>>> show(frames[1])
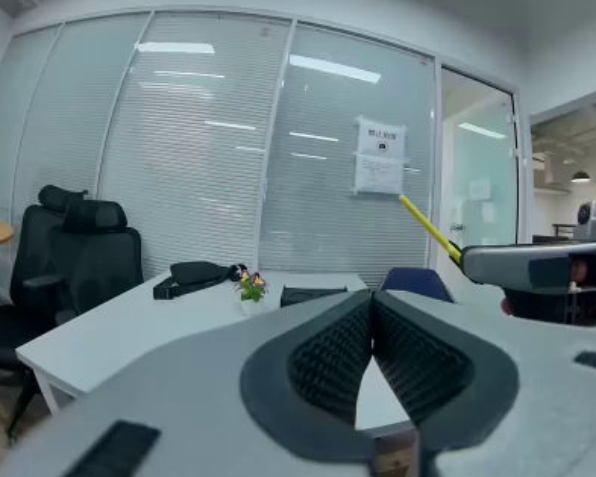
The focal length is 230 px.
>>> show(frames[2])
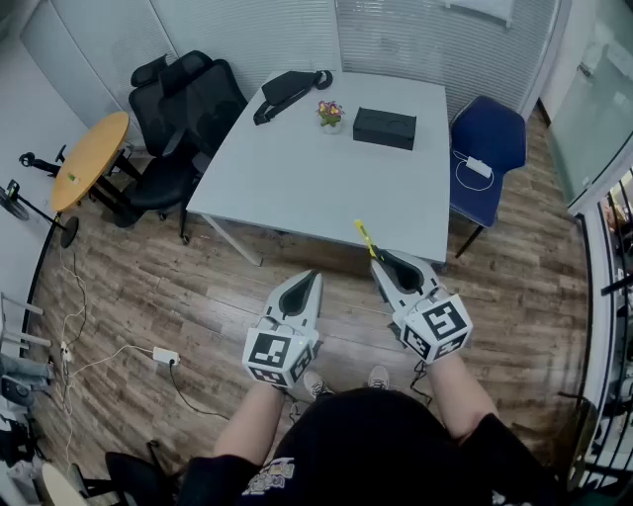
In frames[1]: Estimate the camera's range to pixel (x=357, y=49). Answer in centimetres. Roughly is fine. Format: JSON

{"estimate_cm": 114}

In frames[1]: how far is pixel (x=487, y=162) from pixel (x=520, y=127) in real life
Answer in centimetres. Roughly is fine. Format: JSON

{"estimate_cm": 54}

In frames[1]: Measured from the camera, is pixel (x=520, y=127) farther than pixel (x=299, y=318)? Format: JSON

{"estimate": true}

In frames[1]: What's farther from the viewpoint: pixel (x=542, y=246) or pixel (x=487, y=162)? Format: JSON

{"estimate": "pixel (x=487, y=162)"}

